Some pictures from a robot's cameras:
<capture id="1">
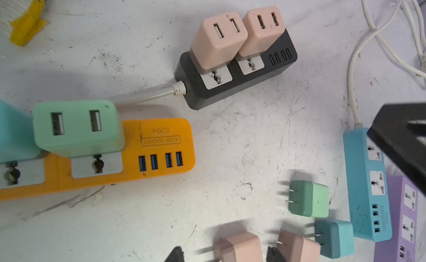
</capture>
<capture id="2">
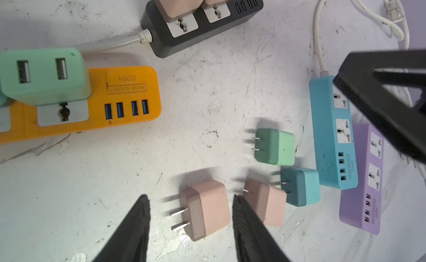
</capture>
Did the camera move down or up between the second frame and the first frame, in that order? up
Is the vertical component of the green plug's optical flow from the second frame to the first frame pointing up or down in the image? down
